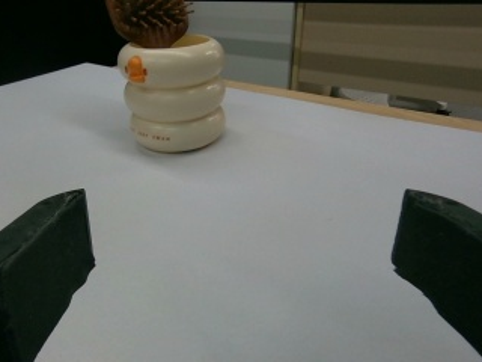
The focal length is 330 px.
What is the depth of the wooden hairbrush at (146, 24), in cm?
31.7
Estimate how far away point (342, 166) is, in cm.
29.8
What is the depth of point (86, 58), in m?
1.117
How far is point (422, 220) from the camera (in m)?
0.081
